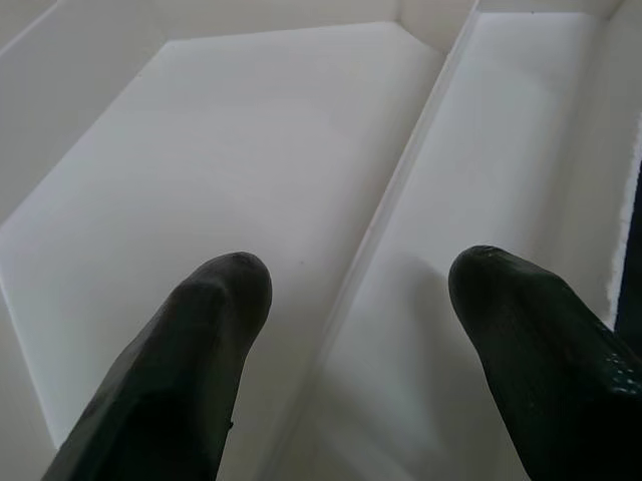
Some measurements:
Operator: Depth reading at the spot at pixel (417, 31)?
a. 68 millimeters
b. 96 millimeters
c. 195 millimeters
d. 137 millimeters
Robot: c
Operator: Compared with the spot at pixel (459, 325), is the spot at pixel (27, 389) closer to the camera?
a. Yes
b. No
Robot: b
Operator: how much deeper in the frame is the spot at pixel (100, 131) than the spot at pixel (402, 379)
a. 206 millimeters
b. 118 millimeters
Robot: b
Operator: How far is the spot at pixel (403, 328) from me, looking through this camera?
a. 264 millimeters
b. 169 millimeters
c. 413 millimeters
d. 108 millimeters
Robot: d
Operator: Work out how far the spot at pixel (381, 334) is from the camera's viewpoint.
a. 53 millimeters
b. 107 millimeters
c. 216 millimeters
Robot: b
